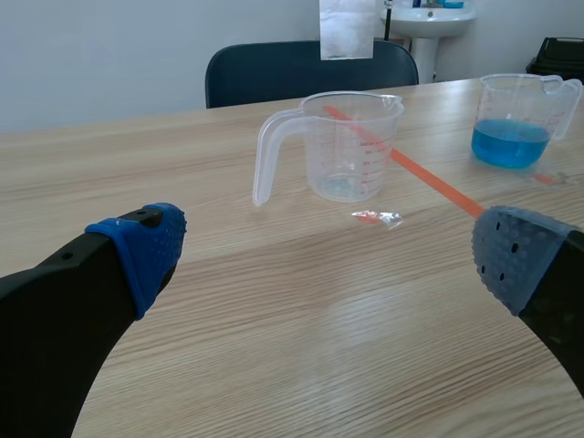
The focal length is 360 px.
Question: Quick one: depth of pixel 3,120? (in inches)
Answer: The depth of pixel 3,120 is 32.3 in.

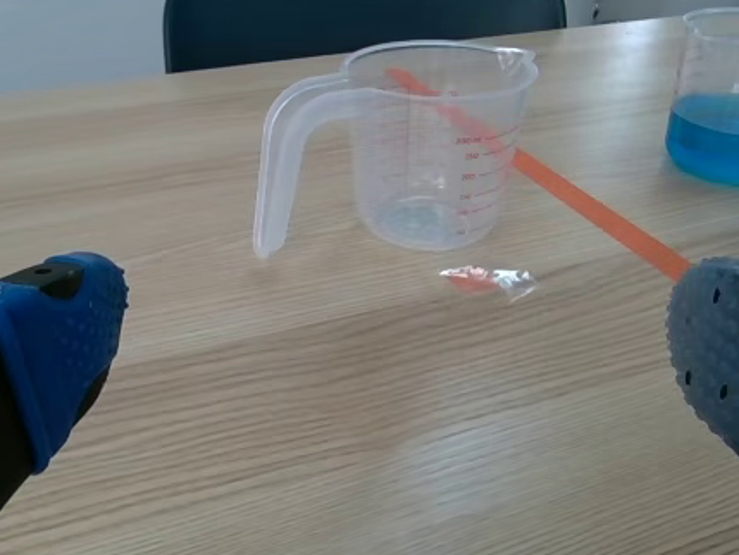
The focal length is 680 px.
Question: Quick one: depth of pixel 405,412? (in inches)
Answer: The depth of pixel 405,412 is 10.1 in.

